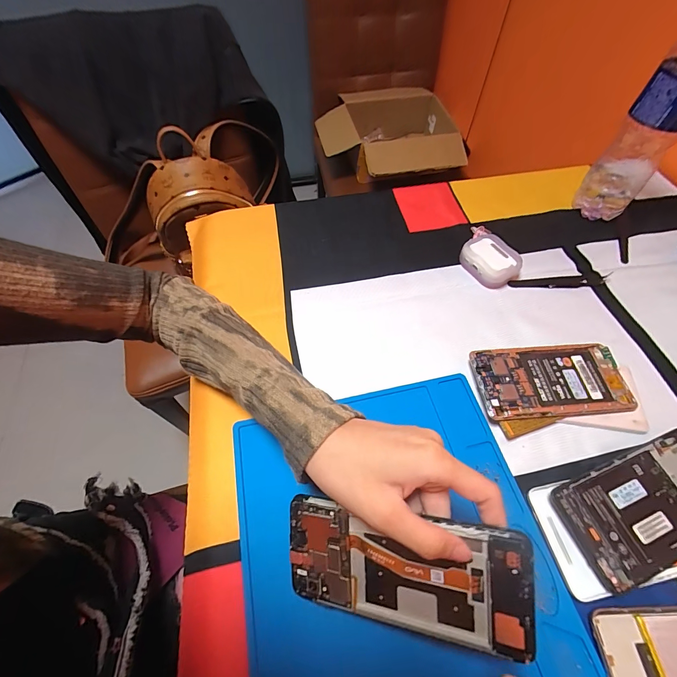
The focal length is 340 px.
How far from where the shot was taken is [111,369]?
4.118 ft

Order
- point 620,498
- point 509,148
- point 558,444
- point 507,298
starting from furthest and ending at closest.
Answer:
point 509,148 → point 507,298 → point 558,444 → point 620,498

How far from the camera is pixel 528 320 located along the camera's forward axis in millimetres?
381

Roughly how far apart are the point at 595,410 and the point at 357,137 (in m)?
1.085

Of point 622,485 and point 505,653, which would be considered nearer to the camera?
point 505,653

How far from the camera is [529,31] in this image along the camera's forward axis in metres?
0.835

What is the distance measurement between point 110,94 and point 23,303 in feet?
2.084

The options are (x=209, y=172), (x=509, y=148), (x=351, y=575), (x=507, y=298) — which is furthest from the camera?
(x=509, y=148)

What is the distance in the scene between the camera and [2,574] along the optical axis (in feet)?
0.969

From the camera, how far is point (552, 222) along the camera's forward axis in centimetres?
48.4

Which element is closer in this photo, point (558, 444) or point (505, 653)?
point (505, 653)

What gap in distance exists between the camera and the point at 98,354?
4.048 ft

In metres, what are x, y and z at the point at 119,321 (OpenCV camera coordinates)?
(-0.188, -0.014, 0.291)

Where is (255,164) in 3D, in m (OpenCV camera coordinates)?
(-0.209, -0.439, 0.855)

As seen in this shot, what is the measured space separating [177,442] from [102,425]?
26.6 centimetres

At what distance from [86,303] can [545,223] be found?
1.820 ft

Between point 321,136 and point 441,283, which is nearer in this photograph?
point 441,283

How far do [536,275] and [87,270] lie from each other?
46.1cm

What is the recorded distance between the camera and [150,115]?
0.641 m

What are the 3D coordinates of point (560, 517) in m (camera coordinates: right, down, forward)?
(0.177, 0.142, 0.270)

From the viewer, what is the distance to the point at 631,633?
23.5cm

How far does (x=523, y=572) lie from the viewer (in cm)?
18.4

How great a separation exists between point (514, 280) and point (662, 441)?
0.207 meters
